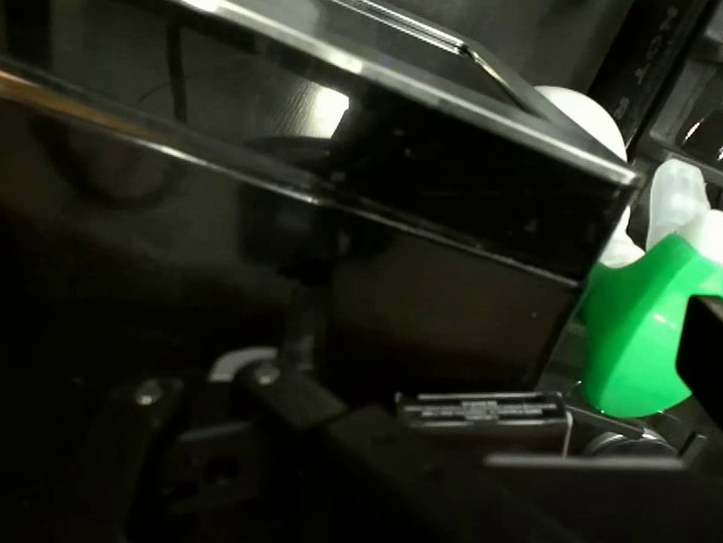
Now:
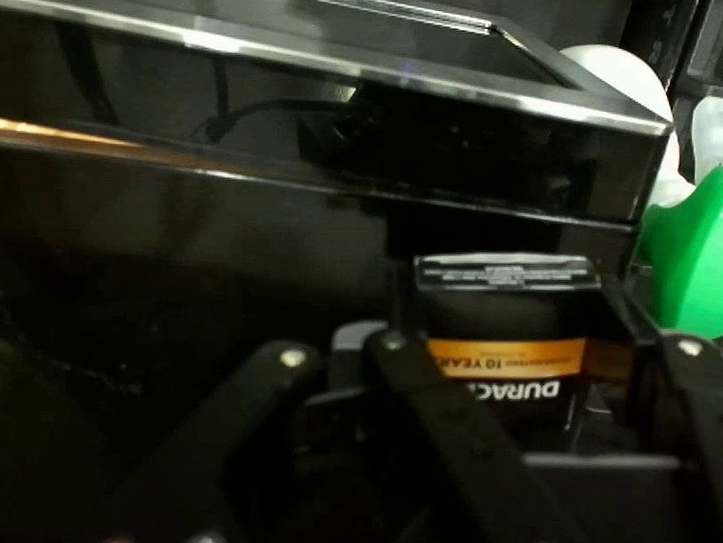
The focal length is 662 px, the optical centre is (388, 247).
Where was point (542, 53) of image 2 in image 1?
[510, 82]
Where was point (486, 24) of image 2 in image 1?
[457, 43]
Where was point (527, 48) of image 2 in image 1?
[496, 74]
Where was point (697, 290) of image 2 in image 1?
[629, 363]
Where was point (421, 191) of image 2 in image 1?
[347, 197]
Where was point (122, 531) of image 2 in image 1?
on the gripper
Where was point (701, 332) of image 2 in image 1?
[626, 408]
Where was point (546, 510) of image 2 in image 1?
on the gripper
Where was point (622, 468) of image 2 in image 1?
on the gripper
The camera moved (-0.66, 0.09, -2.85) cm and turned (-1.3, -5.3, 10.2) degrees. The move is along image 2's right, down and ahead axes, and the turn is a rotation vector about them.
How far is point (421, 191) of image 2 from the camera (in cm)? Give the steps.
Same point in image 1: (347, 197)
Lens distortion: small
With the camera's turn undone = (347, 197) rotated by (1.3, 5.3, -10.2) degrees = (398, 185)
Disparity in x = 398 - 421 = -23 px
Pixels from centre = 398 - 388 = 10 px
Depth = (focal length · move right - pixels from centre · move ahead) / disparity = (662 · (-0.66) - 10 · (-2.85)) / (-23) = (-436.92 - (-28.5)) / (-23) = -408.42 / (-23) = 17.8 cm
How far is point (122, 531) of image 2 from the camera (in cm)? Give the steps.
Same point in image 1: it moves with the camera, so can't triangulate
Estimated depth ≈ 7.9 cm
